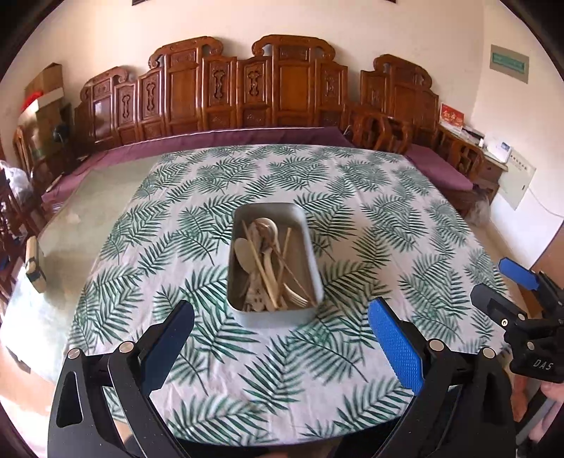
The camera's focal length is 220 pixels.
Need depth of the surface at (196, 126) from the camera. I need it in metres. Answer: It's roughly 1.163 m from the lens.
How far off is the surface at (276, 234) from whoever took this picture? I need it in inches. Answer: It's about 14.4 in away.
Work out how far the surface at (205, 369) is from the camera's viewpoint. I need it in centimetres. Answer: It's 22.9 cm away.
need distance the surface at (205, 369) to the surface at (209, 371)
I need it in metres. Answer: Estimated: 0.006 m.
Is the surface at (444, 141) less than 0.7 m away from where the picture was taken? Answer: no
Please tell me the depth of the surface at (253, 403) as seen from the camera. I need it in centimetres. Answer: Roughly 20.3 cm.
